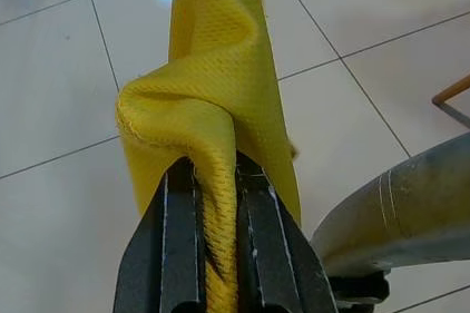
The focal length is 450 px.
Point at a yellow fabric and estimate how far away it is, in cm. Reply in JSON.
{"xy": [208, 106], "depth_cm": 10.2}
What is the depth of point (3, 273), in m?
0.974
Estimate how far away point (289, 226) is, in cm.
7.4
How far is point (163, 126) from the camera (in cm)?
10.2
